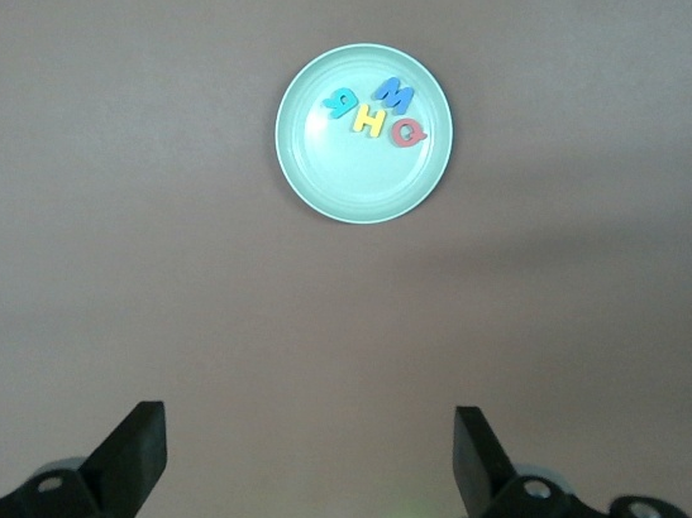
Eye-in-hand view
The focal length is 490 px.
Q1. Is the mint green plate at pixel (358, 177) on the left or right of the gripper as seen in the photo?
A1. right

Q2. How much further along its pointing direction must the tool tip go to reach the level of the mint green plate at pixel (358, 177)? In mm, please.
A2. 430

